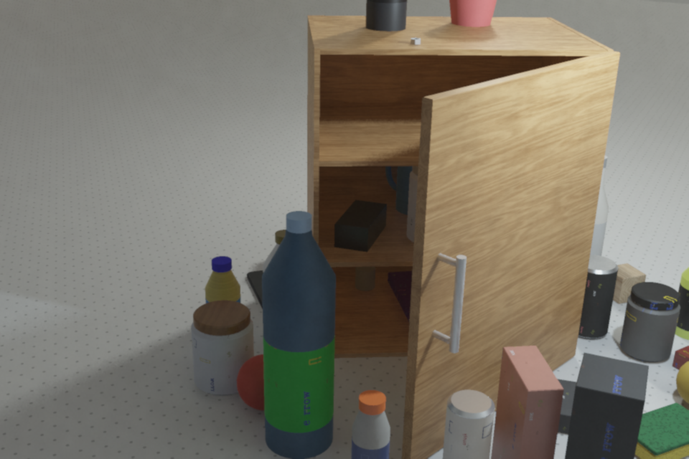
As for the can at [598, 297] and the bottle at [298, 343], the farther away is the can.
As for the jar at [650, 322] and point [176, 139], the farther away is point [176, 139].
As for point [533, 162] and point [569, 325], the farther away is point [569, 325].
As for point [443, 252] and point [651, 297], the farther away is point [651, 297].
